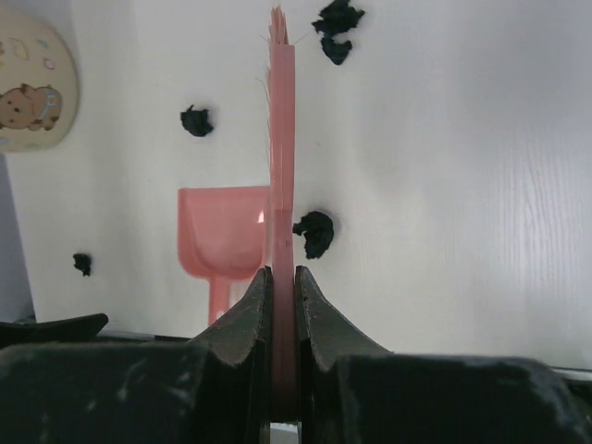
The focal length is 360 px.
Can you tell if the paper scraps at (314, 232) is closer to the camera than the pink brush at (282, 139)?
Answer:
no
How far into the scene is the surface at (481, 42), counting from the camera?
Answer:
37.0 centimetres
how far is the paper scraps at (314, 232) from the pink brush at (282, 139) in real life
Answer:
30.0 centimetres
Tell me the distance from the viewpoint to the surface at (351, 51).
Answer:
41.7 centimetres
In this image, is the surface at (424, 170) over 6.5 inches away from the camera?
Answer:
yes
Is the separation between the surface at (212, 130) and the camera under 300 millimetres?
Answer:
no
